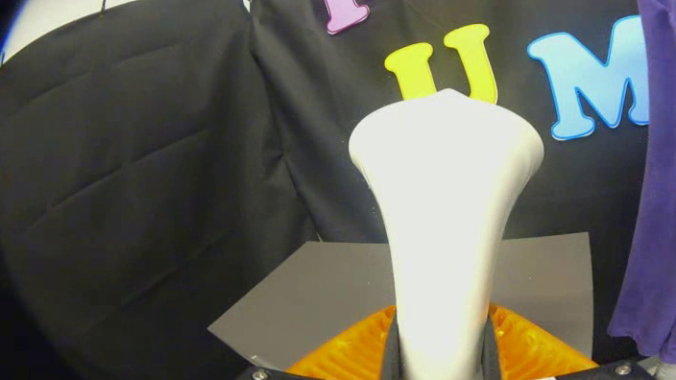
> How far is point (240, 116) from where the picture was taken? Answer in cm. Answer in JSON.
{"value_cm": 108.0}
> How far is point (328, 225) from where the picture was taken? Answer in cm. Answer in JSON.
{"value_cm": 115.6}
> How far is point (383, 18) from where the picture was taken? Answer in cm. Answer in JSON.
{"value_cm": 79.5}
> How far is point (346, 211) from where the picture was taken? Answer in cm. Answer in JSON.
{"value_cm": 111.3}
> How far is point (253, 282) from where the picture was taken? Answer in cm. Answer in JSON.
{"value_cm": 106.2}
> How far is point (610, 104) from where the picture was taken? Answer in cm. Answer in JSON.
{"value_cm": 49.8}
